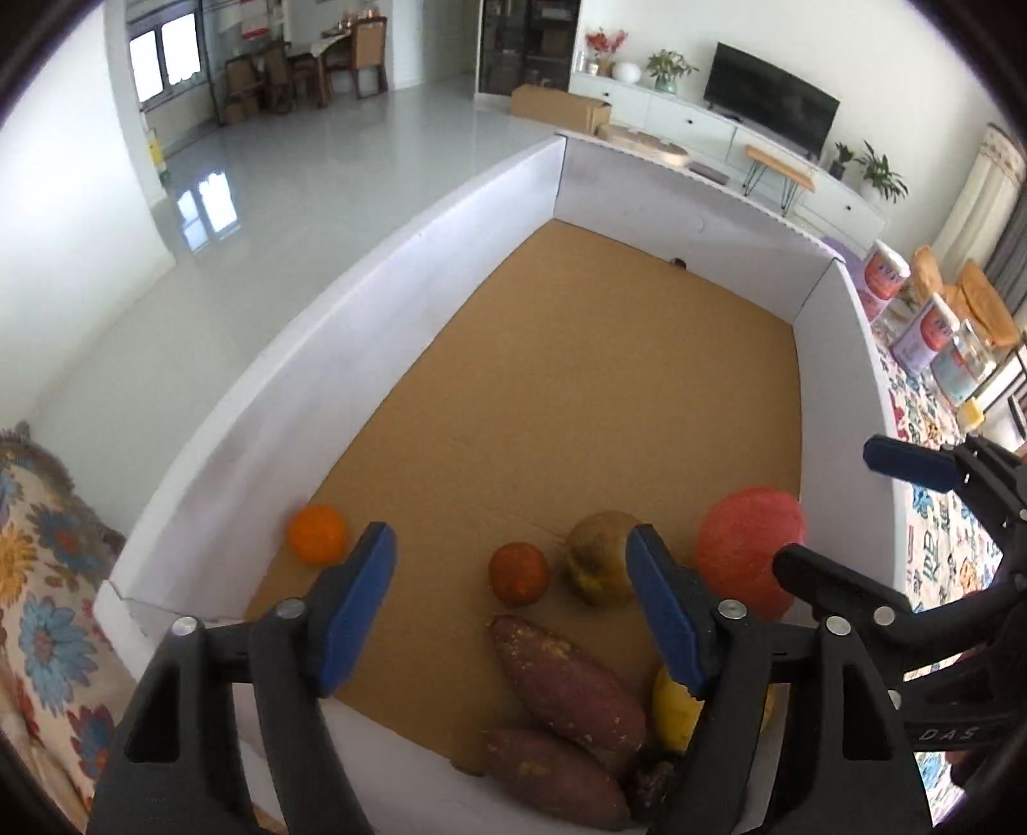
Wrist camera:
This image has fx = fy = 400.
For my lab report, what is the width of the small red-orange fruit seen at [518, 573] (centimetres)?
2.9 cm.
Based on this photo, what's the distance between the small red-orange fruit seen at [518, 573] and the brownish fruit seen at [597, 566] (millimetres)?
37 mm.
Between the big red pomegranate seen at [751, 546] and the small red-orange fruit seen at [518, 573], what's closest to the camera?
The big red pomegranate.
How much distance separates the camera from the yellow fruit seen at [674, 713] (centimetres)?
12.9 cm.
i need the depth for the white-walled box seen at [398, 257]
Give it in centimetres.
18.1 cm.
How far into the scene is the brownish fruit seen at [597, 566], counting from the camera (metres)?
0.158 m.
